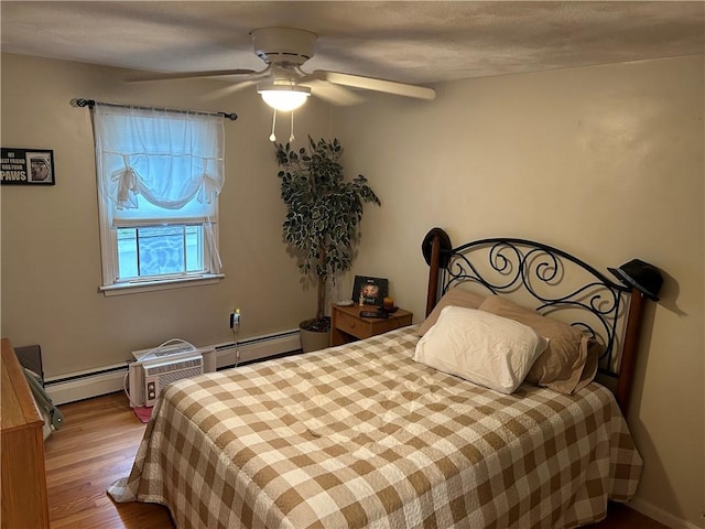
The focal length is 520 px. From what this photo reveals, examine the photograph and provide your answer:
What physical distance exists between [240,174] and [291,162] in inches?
17.6

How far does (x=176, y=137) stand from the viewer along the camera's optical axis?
3625 millimetres

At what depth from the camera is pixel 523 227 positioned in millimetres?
3051

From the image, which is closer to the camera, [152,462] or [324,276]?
[152,462]

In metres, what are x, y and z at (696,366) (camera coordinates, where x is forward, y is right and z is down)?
(2.42, 1.62, 0.48)

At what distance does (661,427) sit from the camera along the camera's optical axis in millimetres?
2562

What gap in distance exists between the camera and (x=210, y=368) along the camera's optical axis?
12.9 feet

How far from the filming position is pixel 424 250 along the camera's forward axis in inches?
140

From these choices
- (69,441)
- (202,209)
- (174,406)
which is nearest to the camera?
(174,406)

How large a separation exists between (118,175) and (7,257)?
83 centimetres

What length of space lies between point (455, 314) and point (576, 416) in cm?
79

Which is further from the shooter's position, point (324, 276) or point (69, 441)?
point (324, 276)

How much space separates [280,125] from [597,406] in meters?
3.02

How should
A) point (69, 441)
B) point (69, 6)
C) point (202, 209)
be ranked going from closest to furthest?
point (69, 6) → point (69, 441) → point (202, 209)

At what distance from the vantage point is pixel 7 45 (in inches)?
106

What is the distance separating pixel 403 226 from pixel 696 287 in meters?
1.93

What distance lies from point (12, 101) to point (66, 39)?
0.92 m

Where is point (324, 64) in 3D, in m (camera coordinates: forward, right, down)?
(2.77, -0.15, -1.07)

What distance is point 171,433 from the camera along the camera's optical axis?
2283 mm

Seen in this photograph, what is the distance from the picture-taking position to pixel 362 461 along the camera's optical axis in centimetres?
187

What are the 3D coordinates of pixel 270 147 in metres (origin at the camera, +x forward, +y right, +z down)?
(4.12, -0.66, -0.94)

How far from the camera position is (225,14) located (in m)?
1.83
